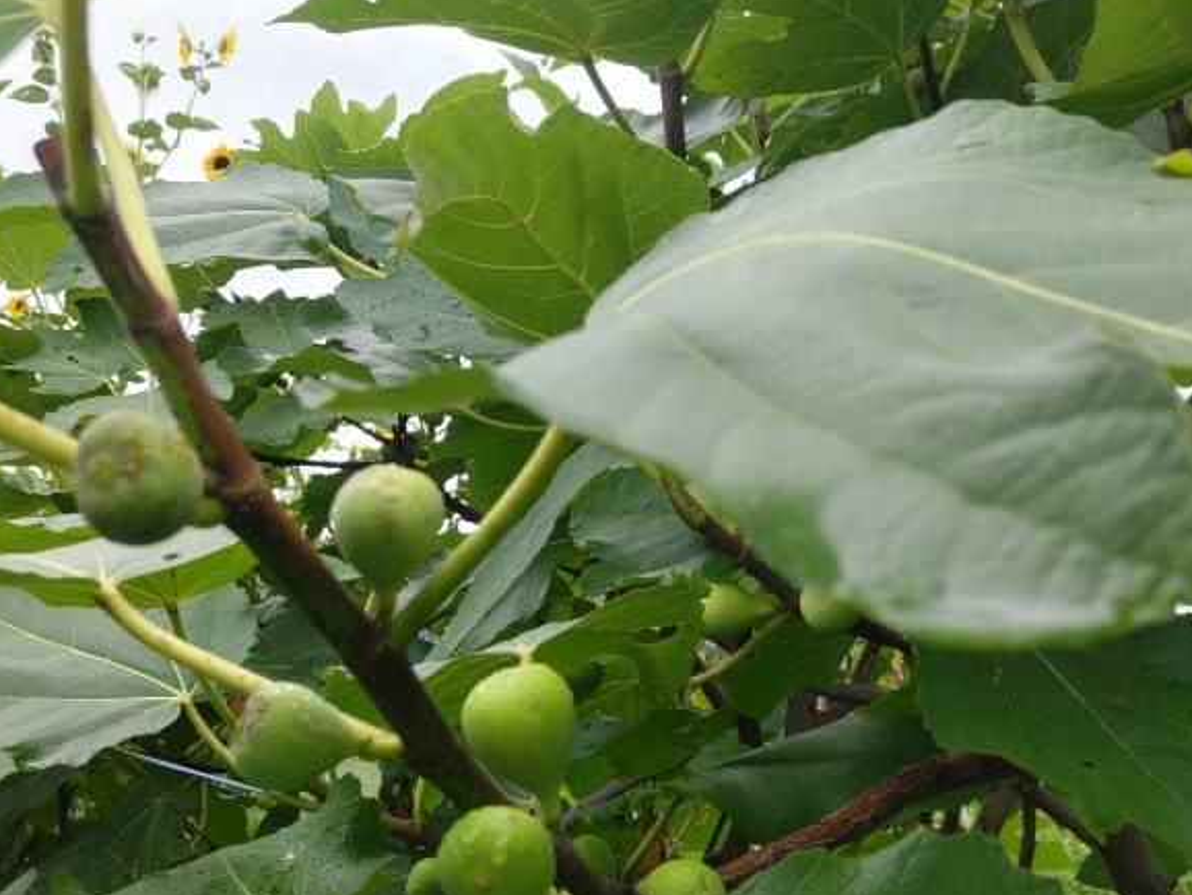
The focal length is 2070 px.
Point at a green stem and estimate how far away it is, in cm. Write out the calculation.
Location: (485, 535)
Opposite edges: (392, 644), (570, 436)
Size in pixels = sqrt((570 - 392)**2 + (644 - 436)**2) = 274 px
True size ~ 6.7 cm
Depth = focal length * true size / size in pixels = 2070 * 6.7 / 274 = 50.6 cm
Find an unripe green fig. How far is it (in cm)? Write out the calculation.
Location: (522, 726)
Opposite edges: (506, 667), (547, 811)
Size in pixels = sqrt((547 - 506)**2 + (811 - 667)**2) = 150 px
True size ~ 4.2 cm
Depth = focal length * true size / size in pixels = 2070 * 4.2 / 150 = 58.0 cm
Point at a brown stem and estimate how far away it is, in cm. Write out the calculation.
Location: (875, 809)
Opposite edges: (722, 877), (1003, 757)
Size in pixels = sqrt((1003 - 722)**2 + (877 - 757)**2) = 306 px
True size ~ 10.6 cm
Depth = focal length * true size / size in pixels = 2070 * 10.6 / 306 = 71.7 cm
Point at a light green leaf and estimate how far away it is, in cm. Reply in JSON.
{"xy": [941, 368], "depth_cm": 40.2}
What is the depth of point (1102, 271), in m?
0.433
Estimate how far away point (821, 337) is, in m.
0.415
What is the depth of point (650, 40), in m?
0.808
